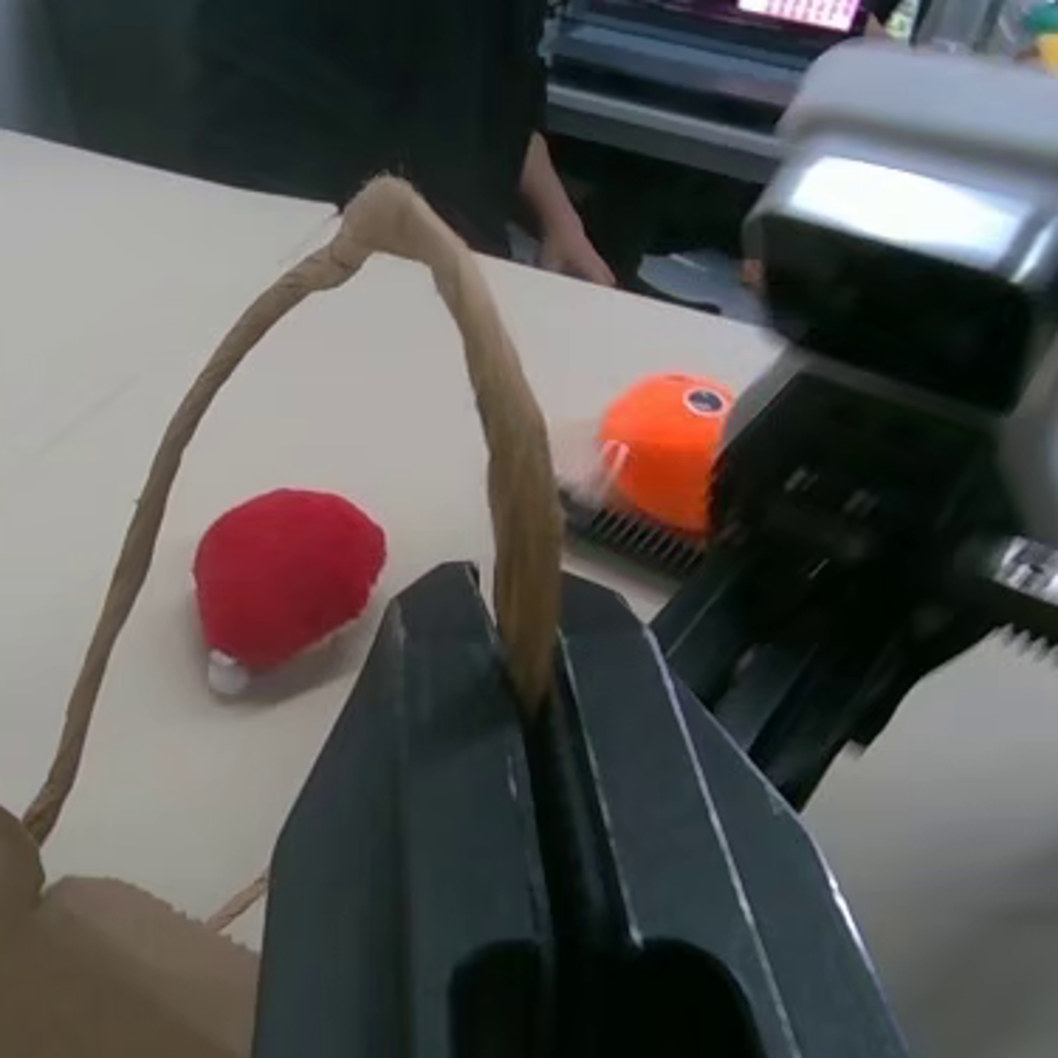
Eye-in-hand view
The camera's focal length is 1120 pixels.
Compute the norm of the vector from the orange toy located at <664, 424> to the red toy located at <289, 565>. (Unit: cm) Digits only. 17.8
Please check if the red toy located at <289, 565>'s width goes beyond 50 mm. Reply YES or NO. YES.
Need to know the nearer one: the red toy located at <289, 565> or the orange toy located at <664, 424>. red toy
